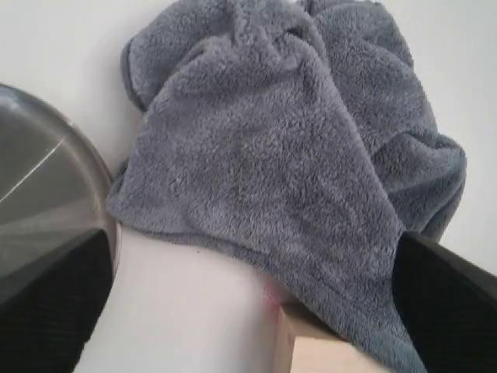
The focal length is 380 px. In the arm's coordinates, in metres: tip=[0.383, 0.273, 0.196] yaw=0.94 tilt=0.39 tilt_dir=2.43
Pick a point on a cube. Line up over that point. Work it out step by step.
Cube: at (326, 350)
Spot straight below the gripper: (238, 227)
Offset right in the image ≈ 0.057 m
Offset up in the image ≈ -0.073 m
Image right, in the arm's axes = (cos(yaw), sin(yaw)) = (cos(0.94), sin(0.94)) = (0.590, 0.808)
Image up, in the arm's axes = (-sin(yaw), cos(yaw)) = (-0.808, 0.590)
Move = offset right × image right + offset up × image up = 0.057 × (0.590, 0.808) + (-0.073) × (-0.808, 0.590) = (0.093, 0.003) m
Goal = tip + move = (0.383, 0.273) + (0.093, 0.003) = (0.476, 0.276) m
Distance to move = √(0.093² + 0.003²) = 0.093 m
Lined up before moving (within 0.02 m)? 0.093 ≥ 0.02, so no
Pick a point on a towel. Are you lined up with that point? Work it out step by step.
Towel: at (264, 132)
Spot straight below the gripper: (238, 227)
Offset right in the image ≈ 0.014 m
Offset up in the image ≈ 0.062 m
Image right, in the arm's axes = (cos(yaw), sin(yaw)) = (cos(0.94), sin(0.94)) = (0.590, 0.808)
Image up, in the arm's axes = (-sin(yaw), cos(yaw)) = (-0.808, 0.590)
Move = offset right × image right + offset up × image up = 0.014 × (0.590, 0.808) + 0.062 × (-0.808, 0.590) = (-0.042, 0.048) m
Goal = tip + move = (0.383, 0.273) + (-0.042, 0.048) = (0.341, 0.321) m
Distance to move = √((-0.042)² + 0.048²) = 0.064 m
Lined up (within 0.02 m)? 0.064 ≥ 0.02, so no
